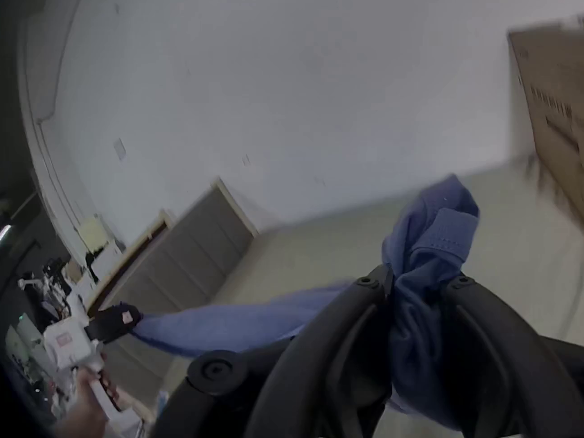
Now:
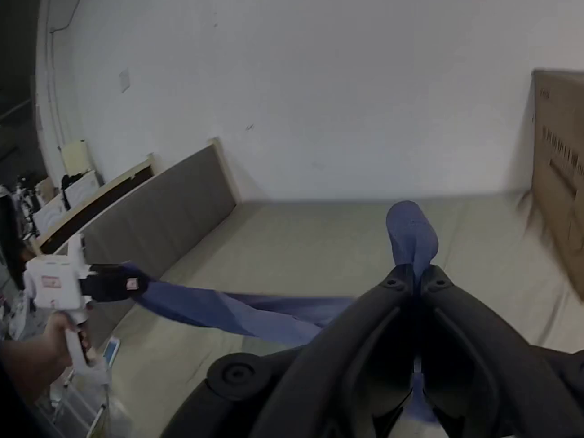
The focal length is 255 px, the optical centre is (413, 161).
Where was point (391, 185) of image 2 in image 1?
[395, 181]
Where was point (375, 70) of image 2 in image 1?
[350, 72]
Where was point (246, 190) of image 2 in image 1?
[260, 220]
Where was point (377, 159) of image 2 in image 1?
[375, 159]
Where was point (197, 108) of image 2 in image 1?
[193, 154]
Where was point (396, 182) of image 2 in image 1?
[400, 177]
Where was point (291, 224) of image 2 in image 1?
[308, 243]
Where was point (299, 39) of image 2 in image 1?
[270, 62]
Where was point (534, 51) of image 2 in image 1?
[504, 13]
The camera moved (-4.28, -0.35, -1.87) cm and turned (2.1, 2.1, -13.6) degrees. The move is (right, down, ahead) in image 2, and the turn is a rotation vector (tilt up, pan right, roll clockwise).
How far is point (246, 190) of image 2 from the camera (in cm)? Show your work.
Same point in image 1: (260, 220)
Lens distortion: too large to triangulate
Estimated depth ~ 124.6 cm
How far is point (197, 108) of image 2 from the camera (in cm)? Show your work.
Same point in image 1: (193, 154)
Lens distortion: too large to triangulate
Estimated depth ~ 107.8 cm
